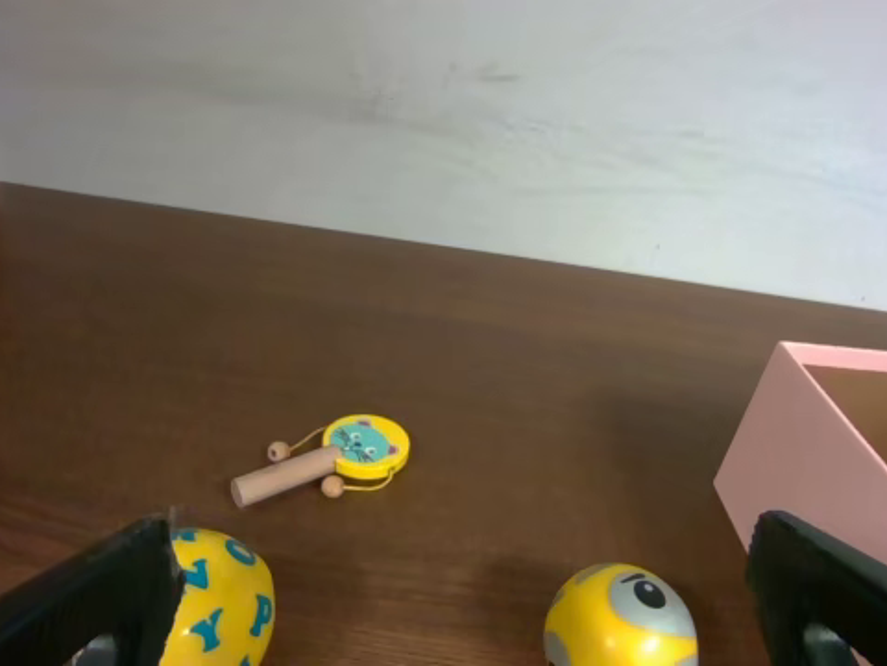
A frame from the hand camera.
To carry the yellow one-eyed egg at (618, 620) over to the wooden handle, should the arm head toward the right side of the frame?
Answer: no
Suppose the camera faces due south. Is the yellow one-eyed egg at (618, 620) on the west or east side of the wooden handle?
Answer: west
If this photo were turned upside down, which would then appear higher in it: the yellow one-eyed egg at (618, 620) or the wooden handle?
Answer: the yellow one-eyed egg
